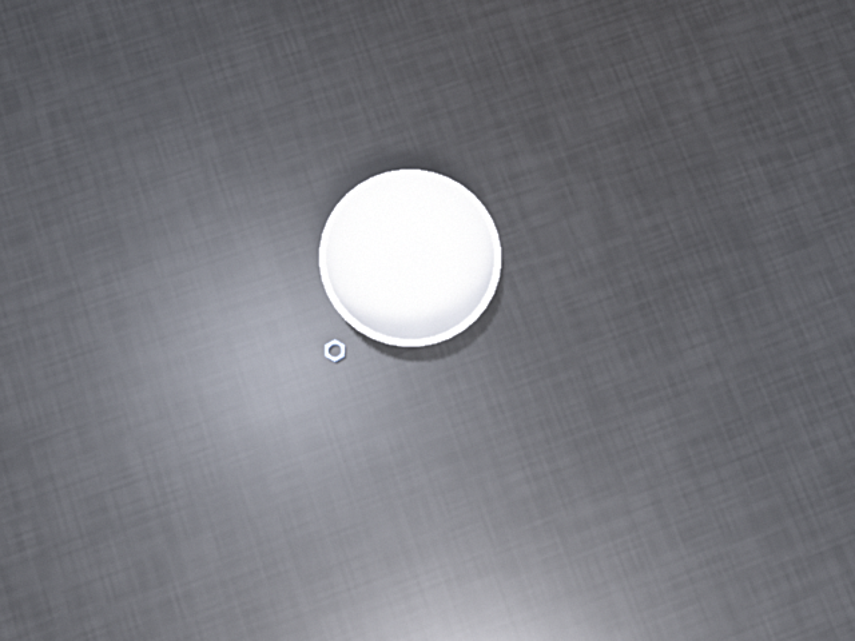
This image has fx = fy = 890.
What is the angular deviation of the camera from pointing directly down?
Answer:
10°
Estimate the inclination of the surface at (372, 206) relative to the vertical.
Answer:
32°
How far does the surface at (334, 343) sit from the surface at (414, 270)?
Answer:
6 centimetres
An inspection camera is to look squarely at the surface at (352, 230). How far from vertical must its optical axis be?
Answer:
55°
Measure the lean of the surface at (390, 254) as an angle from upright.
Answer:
90°
